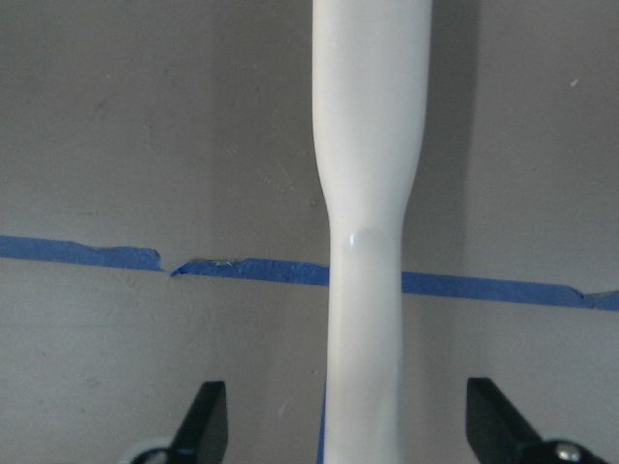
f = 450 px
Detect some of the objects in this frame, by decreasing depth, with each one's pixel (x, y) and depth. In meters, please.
blue tape strip: [296, 273]; 0.202 m
blue tape strip: [17, 247]; 0.200 m
white plastic handle: [370, 57]; 0.144 m

